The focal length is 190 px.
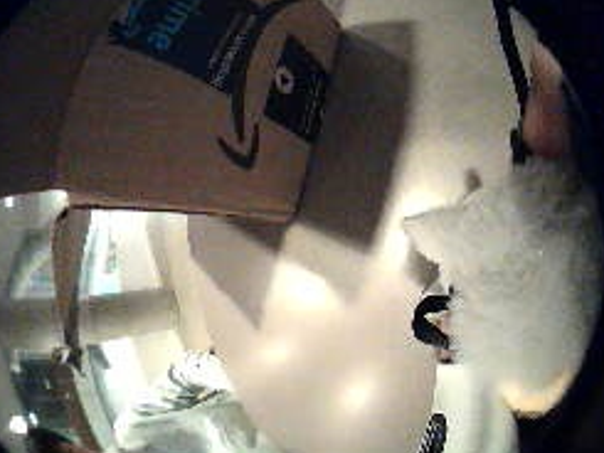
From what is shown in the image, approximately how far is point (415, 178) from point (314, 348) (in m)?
0.15

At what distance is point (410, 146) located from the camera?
0.366ft

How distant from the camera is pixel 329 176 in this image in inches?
5.75

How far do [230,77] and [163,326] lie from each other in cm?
295.2

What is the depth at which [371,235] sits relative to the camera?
12.7 cm

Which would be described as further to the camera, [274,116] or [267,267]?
[267,267]

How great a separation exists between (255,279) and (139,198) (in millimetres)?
145

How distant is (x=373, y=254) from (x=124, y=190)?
14.1 centimetres

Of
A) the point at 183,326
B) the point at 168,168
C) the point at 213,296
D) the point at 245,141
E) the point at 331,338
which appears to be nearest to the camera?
the point at 168,168

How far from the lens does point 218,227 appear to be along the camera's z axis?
0.753 ft

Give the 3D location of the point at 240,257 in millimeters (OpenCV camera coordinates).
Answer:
(-68, 34, 203)

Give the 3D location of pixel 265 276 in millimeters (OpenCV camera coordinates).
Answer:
(-36, 50, 181)

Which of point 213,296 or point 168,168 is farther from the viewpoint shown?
point 213,296

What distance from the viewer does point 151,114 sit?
5.6 cm

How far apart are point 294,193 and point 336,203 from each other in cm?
3.4

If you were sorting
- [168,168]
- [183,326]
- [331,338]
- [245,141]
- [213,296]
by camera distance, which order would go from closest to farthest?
1. [168,168]
2. [245,141]
3. [331,338]
4. [213,296]
5. [183,326]

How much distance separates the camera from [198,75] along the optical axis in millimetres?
65

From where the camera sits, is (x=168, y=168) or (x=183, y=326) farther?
(x=183, y=326)

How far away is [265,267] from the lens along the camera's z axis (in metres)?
0.18

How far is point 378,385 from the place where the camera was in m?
0.11

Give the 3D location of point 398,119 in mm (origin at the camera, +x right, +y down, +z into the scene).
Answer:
(68, -75, 116)

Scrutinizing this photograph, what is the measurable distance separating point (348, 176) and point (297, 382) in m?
0.20

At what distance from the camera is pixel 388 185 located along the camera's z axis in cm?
12.1
